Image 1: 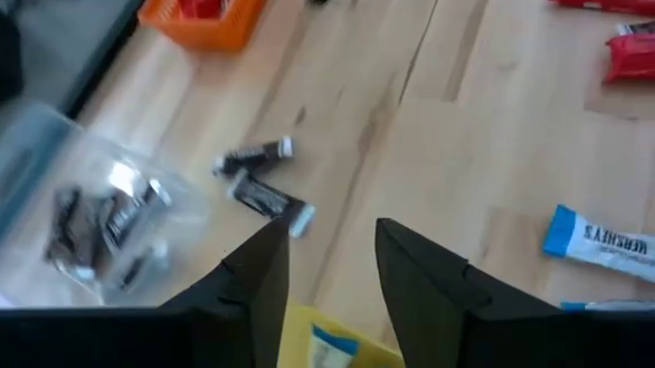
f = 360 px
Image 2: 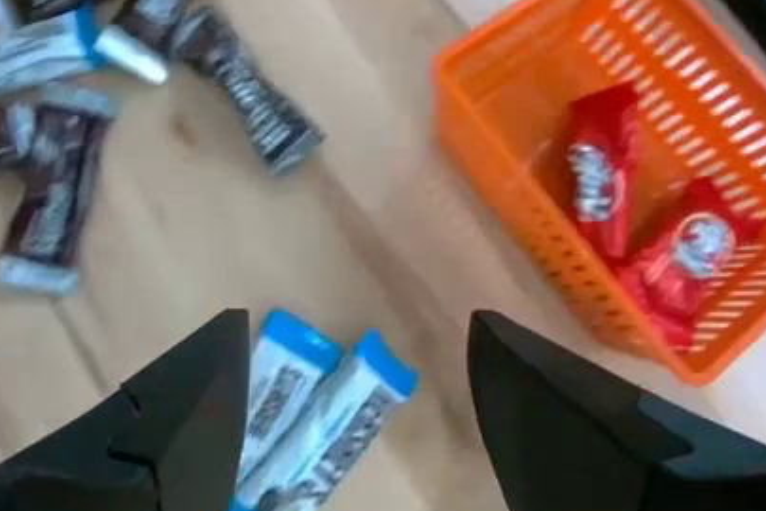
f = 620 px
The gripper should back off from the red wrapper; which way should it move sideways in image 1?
Left

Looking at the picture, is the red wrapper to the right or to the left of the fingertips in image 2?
Right

